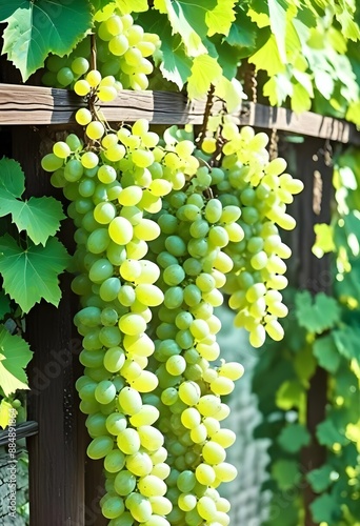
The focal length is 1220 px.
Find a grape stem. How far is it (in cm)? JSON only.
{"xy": [206, 116], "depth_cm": 110.2}
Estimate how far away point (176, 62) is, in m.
1.003
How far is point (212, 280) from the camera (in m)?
1.009
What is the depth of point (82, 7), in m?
0.931
